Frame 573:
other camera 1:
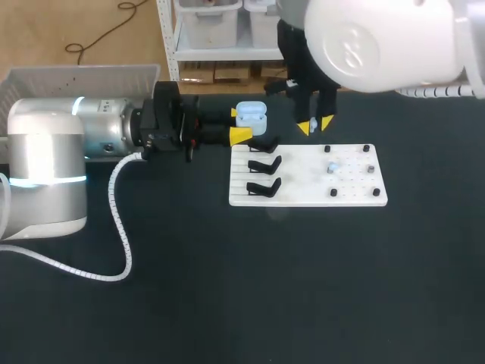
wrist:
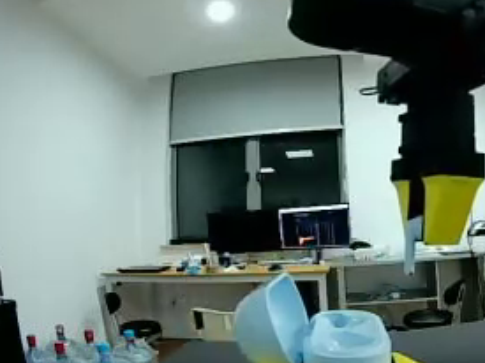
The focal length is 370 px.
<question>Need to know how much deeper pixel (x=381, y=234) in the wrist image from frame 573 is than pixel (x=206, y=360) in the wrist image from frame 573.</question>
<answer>by 212 centimetres</answer>
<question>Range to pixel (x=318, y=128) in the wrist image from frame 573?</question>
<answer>The camera is 307 centimetres from pixel (x=318, y=128) in the wrist image from frame 573.</answer>
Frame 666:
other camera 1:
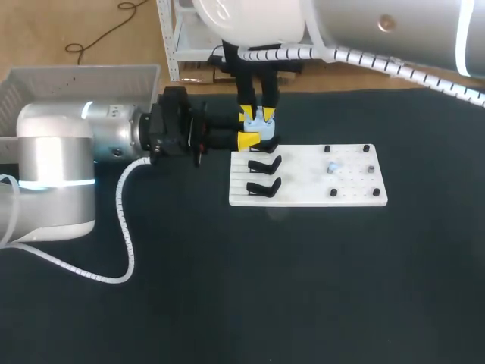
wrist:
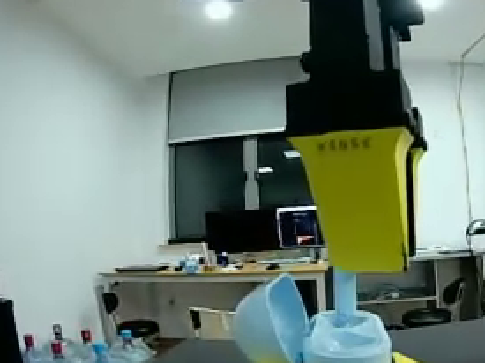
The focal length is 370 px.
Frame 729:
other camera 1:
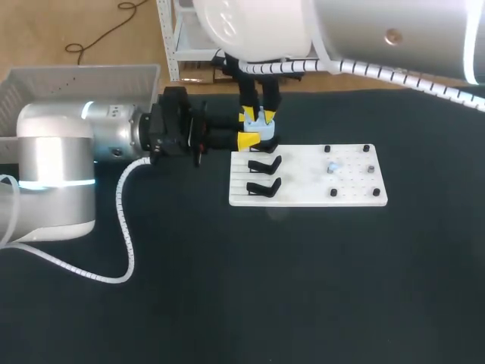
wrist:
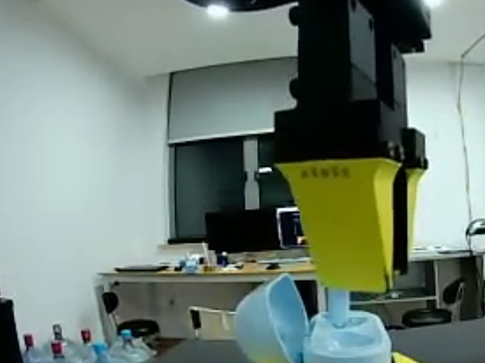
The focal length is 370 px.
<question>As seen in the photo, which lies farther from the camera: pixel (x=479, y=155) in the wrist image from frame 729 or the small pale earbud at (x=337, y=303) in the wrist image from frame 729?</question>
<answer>Farther: pixel (x=479, y=155) in the wrist image from frame 729</answer>
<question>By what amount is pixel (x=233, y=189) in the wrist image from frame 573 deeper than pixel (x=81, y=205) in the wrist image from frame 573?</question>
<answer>by 73 centimetres</answer>
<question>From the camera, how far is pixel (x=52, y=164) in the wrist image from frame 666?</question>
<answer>It's 228 centimetres away.</answer>
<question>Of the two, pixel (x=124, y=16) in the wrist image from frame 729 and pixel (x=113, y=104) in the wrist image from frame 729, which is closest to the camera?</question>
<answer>Pixel (x=124, y=16) in the wrist image from frame 729 is in front.</answer>
